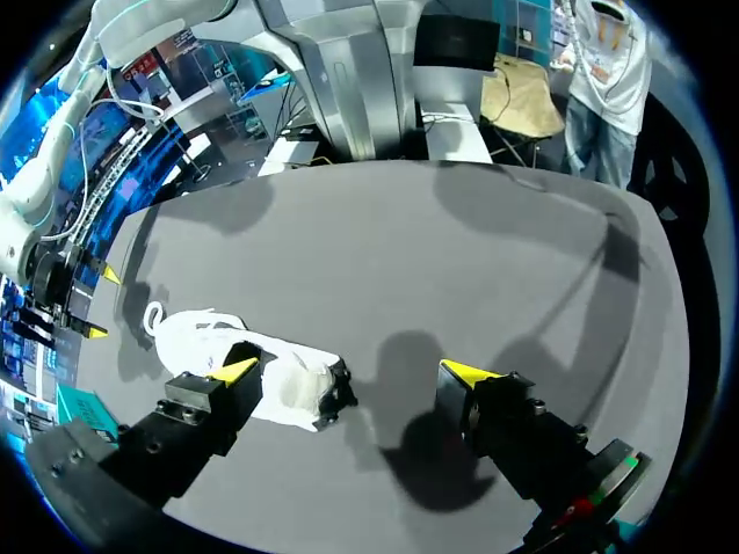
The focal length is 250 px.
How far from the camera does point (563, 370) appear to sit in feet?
0.687

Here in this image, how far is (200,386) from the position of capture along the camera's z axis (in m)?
0.059

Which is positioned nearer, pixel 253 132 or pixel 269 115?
pixel 269 115

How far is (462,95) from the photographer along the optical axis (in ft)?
2.660

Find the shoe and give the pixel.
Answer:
(196, 335)

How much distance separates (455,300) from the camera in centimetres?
27.2

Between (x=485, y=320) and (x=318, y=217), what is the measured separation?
27.2cm

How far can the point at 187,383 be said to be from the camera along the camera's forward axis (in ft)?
0.191

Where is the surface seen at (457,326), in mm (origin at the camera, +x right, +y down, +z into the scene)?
(99, 55, 259)

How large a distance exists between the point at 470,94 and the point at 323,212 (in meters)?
0.983

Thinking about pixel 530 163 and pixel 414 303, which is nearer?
pixel 414 303

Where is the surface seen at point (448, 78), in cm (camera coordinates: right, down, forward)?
(34.1, -83.4, 74.1)

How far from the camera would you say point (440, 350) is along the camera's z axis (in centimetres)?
25.1

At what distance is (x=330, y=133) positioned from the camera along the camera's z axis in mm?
705

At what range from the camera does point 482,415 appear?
0.222 feet

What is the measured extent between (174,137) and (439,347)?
2.941 metres

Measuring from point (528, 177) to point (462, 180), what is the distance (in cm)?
13.0

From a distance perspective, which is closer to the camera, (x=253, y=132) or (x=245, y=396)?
(x=245, y=396)
